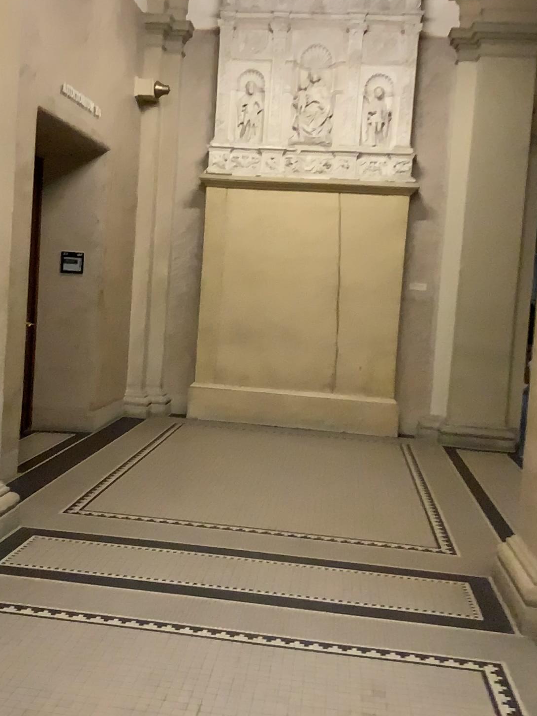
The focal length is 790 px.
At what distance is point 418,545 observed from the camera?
4.66 meters

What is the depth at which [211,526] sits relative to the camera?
15.5ft

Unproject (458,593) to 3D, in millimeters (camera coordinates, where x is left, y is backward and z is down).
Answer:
(-954, -4059, 1181)

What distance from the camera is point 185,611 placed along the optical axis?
11.8 ft

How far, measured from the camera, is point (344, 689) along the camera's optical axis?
9.89 ft

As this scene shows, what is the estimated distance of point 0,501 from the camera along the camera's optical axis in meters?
4.51

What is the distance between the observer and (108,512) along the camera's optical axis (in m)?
4.84

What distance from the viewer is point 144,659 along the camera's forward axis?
10.2 ft

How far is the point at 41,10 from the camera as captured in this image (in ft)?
14.9

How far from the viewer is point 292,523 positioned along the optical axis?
191 inches

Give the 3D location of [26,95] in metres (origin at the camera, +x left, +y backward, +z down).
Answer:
(1.38, -4.40, -1.50)

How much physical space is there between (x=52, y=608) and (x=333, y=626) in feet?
4.08

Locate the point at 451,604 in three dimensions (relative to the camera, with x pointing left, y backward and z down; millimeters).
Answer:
(-882, -3903, 1189)
